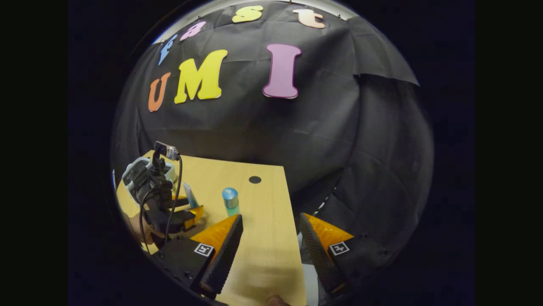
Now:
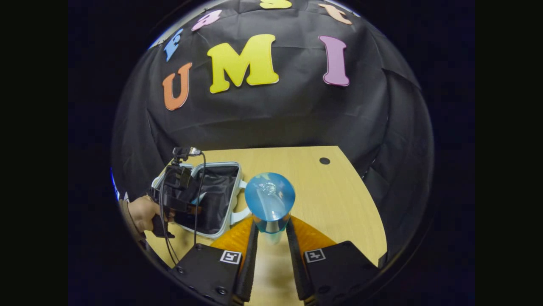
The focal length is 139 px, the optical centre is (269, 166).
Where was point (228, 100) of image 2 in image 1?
[184, 110]
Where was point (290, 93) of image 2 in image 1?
[230, 109]
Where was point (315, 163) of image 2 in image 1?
[244, 181]
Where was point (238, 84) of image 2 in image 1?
[192, 97]
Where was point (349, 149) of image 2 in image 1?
[297, 171]
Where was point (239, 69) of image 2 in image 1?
[194, 83]
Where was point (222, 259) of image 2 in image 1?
on the gripper
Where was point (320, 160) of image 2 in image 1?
[251, 178]
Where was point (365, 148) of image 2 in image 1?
[319, 172]
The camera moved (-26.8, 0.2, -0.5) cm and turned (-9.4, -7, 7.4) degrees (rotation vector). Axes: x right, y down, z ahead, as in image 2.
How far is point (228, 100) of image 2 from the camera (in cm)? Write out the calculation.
Match in image 1: (184, 110)
Lens distortion: too large to triangulate
Depth ~ 63.6 cm
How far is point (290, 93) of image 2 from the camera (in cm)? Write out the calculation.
Match in image 1: (230, 109)
Lens distortion: too large to triangulate
Depth ~ 59.0 cm
